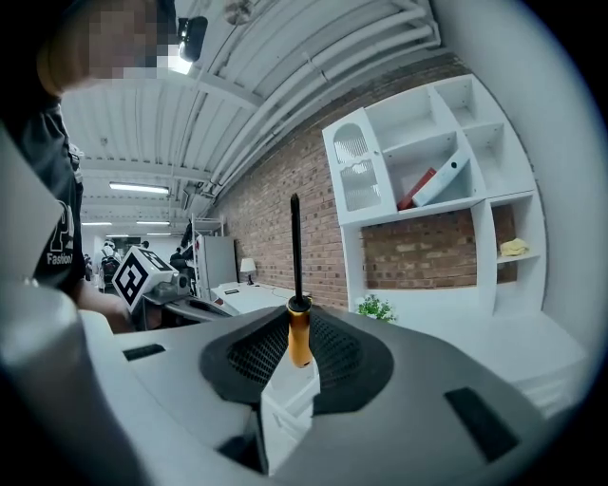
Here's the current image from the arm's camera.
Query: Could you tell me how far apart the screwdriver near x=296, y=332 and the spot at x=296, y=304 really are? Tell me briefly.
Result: The screwdriver near x=296, y=332 and the spot at x=296, y=304 sit about 2.7cm from each other.
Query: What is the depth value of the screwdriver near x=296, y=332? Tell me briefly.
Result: The range from the camera to the screwdriver near x=296, y=332 is 10.7cm.
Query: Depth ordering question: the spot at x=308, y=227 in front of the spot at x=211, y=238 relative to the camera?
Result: yes
